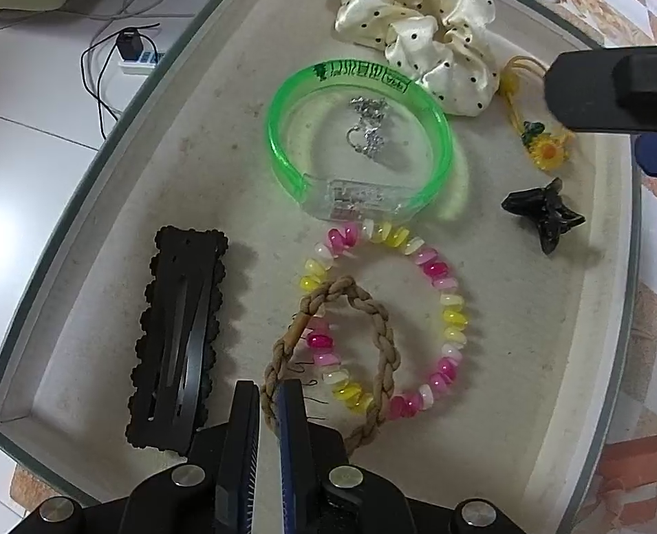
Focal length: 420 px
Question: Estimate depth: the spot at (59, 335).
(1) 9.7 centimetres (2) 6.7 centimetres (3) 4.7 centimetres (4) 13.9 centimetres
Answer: 4

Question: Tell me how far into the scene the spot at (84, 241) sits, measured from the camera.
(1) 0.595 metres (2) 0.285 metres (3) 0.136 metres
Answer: 3

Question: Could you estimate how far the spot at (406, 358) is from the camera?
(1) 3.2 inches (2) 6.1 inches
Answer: 2

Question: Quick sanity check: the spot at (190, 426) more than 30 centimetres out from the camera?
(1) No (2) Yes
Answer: 1

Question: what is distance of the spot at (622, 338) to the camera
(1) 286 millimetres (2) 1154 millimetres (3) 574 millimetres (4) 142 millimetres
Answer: 4

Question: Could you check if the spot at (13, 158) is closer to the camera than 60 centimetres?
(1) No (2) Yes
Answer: 1

